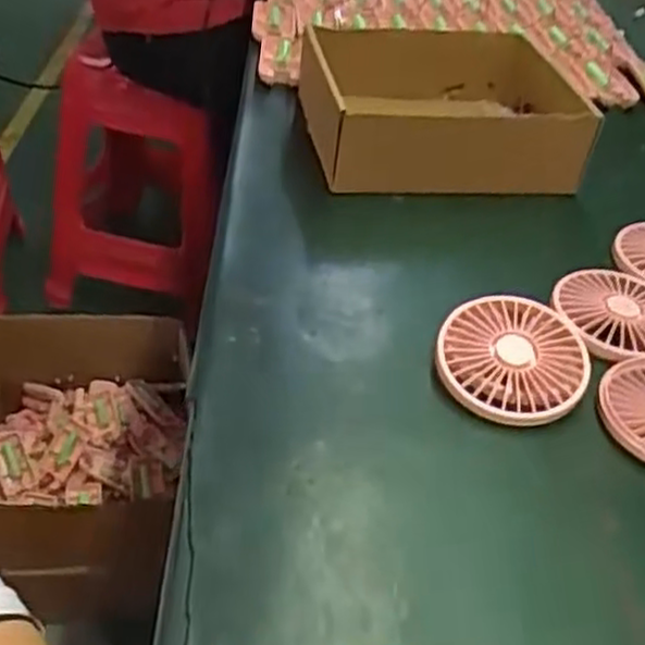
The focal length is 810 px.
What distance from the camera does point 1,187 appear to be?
1.404m

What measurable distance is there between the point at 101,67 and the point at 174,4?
16.2 centimetres

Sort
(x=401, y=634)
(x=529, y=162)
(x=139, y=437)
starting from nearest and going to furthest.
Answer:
(x=401, y=634) → (x=529, y=162) → (x=139, y=437)

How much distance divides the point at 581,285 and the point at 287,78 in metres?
0.362

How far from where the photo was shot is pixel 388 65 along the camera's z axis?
73.3 centimetres

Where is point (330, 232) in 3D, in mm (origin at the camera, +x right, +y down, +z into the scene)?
(6, -71, 640)

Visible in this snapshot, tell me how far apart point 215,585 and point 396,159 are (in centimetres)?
37.0

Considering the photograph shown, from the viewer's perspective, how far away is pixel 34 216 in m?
1.441

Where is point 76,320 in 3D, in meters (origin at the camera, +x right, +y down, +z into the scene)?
(-0.339, -0.003, 1.111)

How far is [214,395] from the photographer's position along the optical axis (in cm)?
47.2

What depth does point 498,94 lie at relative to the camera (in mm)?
803

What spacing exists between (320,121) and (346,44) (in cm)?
8.2

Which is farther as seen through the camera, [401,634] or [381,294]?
[381,294]

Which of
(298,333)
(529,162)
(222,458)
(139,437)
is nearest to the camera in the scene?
(222,458)

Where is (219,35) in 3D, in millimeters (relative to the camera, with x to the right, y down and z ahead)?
(-132, -367, 1036)

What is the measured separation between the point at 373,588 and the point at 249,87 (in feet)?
1.722

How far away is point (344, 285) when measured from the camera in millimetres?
561

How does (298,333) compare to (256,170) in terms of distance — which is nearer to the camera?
(298,333)

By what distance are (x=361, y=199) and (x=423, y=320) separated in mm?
157

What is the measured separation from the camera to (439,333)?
19.62 inches

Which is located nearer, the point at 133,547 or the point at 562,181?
the point at 562,181

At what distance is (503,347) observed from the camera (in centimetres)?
48.6

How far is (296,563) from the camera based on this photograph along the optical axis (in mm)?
384
